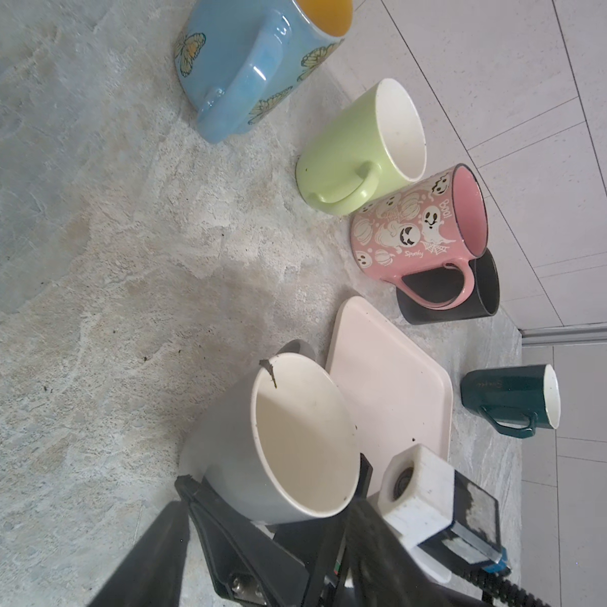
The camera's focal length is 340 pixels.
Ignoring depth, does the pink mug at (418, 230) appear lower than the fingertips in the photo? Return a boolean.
False
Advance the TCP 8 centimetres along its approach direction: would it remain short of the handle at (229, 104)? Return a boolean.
True
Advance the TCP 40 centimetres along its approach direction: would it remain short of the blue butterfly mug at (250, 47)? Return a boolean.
False
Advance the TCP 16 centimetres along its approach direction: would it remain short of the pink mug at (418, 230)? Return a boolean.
True
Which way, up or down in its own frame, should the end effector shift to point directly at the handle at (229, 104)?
up
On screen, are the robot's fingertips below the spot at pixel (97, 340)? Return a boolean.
True
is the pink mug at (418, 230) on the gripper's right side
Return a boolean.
True
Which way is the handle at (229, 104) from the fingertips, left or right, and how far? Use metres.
left 0.021
